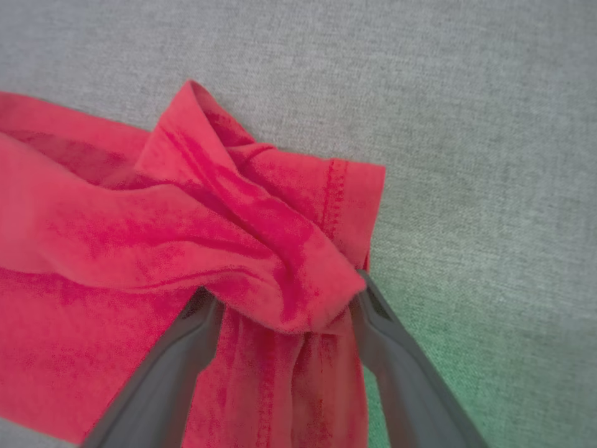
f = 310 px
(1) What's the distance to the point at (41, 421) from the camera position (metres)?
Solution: 0.112
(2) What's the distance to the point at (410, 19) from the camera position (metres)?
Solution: 0.138
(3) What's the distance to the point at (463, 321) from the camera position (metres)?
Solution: 0.112
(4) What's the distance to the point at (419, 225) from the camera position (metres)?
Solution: 0.119
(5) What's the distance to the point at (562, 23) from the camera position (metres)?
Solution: 0.133
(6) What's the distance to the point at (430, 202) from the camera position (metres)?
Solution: 0.120
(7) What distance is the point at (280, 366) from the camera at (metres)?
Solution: 0.101
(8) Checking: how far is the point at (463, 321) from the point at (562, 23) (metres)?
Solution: 0.136
